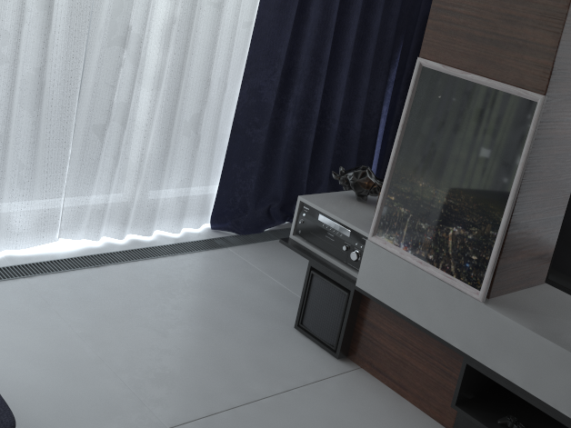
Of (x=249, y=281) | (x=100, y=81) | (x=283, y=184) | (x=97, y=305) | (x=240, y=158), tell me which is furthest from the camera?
(x=283, y=184)

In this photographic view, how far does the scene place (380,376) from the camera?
124 inches

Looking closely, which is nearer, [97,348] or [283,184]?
[97,348]

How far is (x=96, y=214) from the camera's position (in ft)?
12.0

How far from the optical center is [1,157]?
3.20m

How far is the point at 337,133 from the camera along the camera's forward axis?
15.2ft

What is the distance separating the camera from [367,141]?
478cm

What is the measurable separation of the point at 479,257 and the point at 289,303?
1.08 metres

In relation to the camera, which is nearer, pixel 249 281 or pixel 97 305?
pixel 97 305

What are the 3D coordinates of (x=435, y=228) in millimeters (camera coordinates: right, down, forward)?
(515, 45, 2860)

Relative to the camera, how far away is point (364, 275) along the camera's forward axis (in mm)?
3087

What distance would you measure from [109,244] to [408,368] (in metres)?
1.49

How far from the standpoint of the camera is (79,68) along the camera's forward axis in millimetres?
3291

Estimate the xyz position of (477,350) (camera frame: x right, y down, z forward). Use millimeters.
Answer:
(623, 435, 2769)

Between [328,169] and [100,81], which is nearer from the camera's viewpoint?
[100,81]

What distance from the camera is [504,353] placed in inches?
106

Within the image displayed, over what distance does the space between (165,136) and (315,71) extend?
0.94m

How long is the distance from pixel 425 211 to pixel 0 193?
170 cm

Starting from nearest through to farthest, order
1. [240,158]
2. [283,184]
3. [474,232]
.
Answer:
[474,232]
[240,158]
[283,184]

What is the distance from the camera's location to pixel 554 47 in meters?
2.51

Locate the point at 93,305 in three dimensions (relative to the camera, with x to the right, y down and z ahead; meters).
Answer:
(-0.75, 0.36, 3.19)

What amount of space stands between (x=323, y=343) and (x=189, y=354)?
0.57m

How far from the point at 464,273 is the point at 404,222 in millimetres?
286
